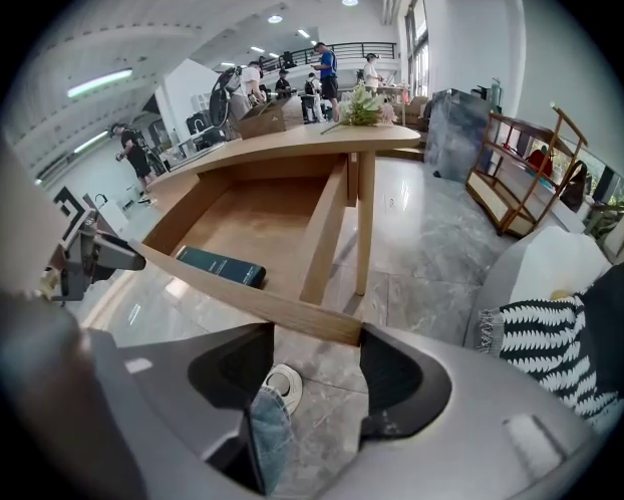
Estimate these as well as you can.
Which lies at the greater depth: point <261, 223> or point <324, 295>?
point <324, 295>
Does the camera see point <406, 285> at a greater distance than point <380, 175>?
no
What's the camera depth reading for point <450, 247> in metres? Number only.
0.538
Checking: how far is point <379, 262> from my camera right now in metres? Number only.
0.554
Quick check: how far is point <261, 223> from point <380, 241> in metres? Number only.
0.538
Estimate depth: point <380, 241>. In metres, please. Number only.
0.627
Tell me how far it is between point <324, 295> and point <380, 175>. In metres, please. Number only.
1.131
